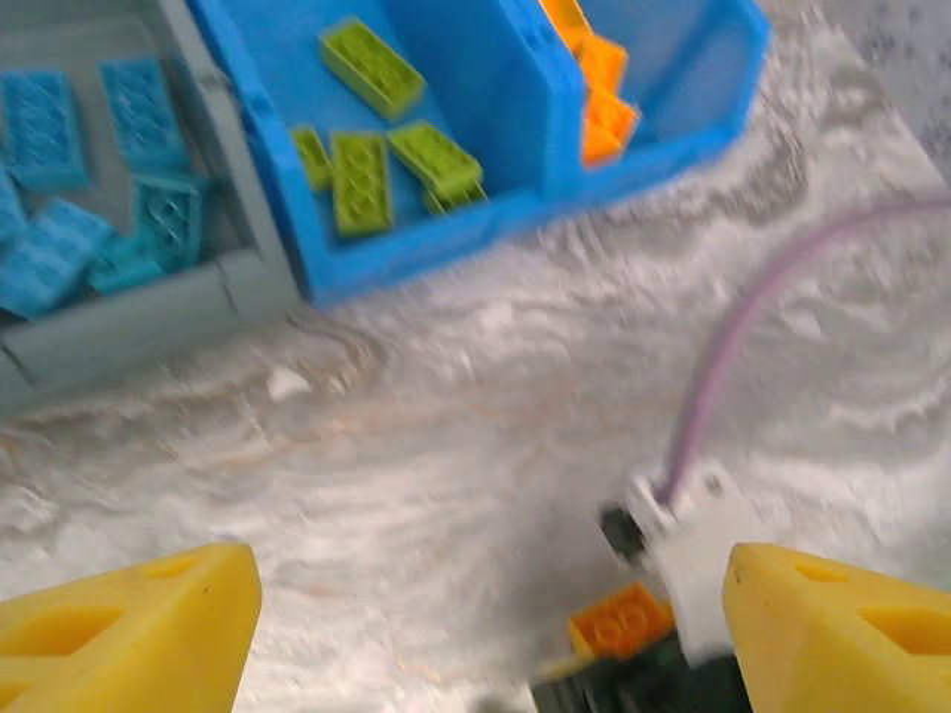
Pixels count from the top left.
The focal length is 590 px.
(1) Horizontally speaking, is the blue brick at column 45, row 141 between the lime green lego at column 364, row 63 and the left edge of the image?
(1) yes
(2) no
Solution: (1) yes
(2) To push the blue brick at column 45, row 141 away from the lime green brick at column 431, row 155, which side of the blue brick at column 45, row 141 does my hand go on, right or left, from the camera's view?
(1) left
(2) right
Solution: (2) right
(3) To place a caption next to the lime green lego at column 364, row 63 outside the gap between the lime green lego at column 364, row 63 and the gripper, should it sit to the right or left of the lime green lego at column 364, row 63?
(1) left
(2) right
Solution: (1) left
